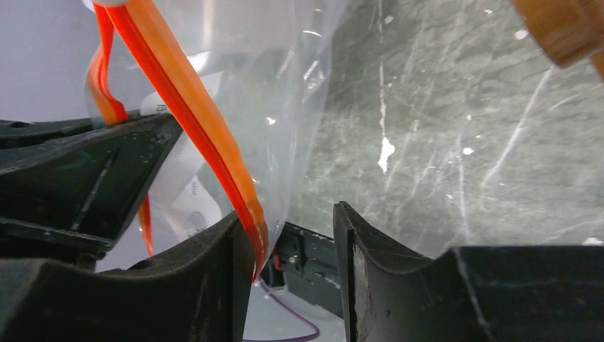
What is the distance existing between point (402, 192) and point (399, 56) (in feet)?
0.44

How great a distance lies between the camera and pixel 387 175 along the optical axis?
33.1cm

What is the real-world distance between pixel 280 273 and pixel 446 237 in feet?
1.01

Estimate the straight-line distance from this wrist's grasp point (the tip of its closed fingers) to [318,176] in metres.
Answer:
0.26

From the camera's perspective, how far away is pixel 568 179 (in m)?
0.22

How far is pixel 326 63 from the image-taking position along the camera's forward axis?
352mm

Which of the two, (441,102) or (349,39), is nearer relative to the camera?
(441,102)

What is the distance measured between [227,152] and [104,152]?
0.09 m

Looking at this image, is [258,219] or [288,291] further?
[288,291]

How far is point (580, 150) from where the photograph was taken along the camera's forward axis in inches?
8.36

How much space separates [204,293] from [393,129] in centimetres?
27.0

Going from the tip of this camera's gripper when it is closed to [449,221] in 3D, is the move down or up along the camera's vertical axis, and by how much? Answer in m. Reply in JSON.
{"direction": "down", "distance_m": 0.030}

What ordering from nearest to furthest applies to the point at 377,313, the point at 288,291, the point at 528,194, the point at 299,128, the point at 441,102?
1. the point at 377,313
2. the point at 528,194
3. the point at 441,102
4. the point at 299,128
5. the point at 288,291

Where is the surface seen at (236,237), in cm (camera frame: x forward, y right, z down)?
(11.1, -2.5, 2.4)

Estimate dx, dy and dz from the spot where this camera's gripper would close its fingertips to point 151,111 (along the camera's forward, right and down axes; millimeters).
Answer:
(17, -79, -50)

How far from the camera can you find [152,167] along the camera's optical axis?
0.563 ft

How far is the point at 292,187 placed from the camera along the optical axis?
17.73 inches

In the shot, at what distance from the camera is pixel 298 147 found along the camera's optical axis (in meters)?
0.42

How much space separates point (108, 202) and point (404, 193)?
25.9 cm

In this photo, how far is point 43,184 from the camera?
147 mm

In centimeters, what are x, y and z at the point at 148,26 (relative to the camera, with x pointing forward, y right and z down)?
(8.6, -4.5, -4.0)

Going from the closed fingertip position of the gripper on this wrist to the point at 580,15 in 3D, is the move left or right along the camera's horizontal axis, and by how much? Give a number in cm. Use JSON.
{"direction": "right", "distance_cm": 7.4}

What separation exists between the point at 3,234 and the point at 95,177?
46 mm

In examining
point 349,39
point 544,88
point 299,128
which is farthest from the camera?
point 299,128

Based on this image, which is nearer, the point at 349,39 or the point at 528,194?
the point at 528,194

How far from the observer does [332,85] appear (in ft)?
1.16

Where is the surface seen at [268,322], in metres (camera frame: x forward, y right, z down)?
(0.598, -0.077, 0.297)
